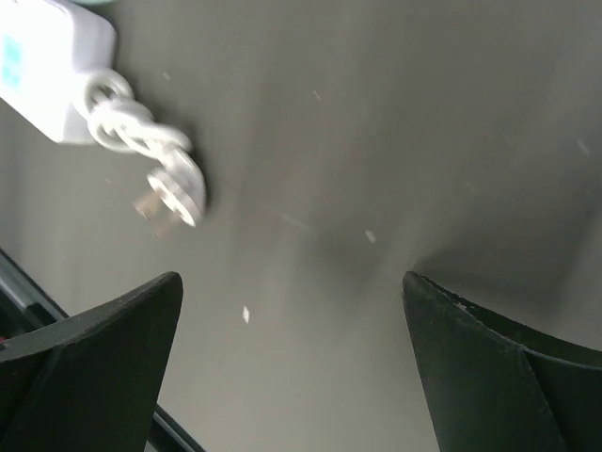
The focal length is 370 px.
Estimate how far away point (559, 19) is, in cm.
11.5
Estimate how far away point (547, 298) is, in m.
0.129
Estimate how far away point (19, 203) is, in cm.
34.2
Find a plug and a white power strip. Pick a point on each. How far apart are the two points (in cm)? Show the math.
Plug: at (176, 183), depth ≈ 18.9 cm
White power strip: at (57, 46), depth ≈ 21.1 cm
Offset across the image ≈ 11.3 cm
Depth offset = 21.1 − 18.9 = 2.2 cm
Straight-line distance = √(offset across the image² + depth offset²) = √(11.3² + 2.2²) = 11.5 cm
